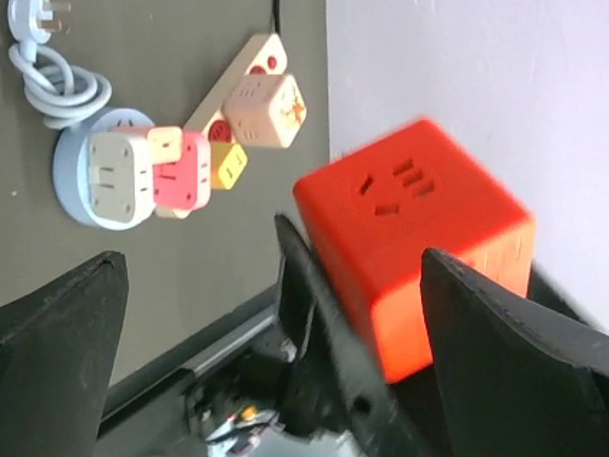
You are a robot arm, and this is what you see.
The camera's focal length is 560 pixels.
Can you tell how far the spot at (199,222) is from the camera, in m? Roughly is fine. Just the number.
0.59
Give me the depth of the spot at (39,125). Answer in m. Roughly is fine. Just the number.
0.41
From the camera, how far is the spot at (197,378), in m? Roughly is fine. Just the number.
0.61
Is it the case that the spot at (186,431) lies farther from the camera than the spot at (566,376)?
yes
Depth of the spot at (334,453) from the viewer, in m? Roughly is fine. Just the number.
0.96
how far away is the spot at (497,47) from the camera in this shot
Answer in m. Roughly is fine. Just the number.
0.73
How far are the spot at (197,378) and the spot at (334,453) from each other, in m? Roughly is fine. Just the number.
0.44
